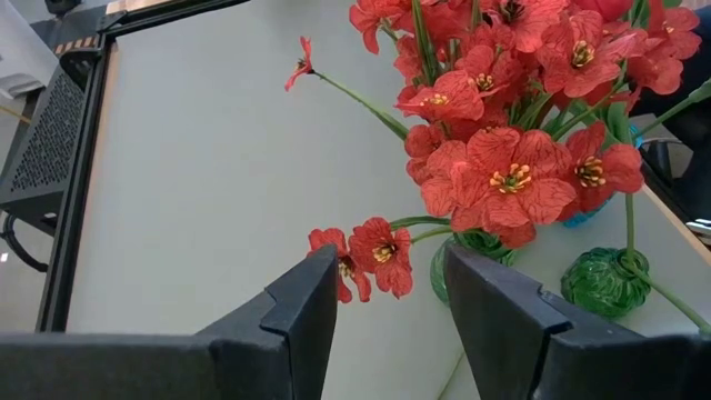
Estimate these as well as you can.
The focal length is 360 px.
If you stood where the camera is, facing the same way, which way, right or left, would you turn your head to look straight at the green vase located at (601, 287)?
right
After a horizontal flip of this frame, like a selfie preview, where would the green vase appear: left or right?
left
